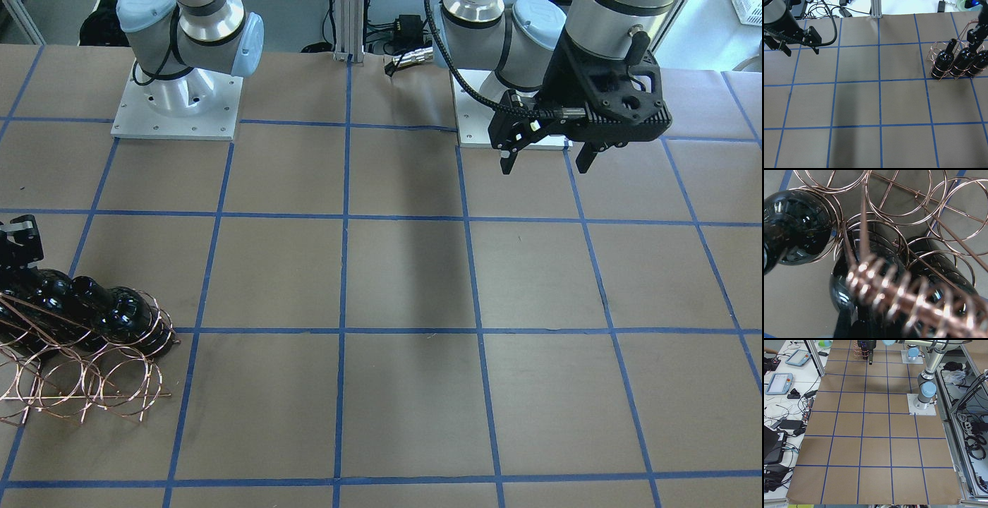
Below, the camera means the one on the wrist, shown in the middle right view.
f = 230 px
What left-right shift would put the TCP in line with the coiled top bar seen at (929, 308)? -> 0.9in to the right
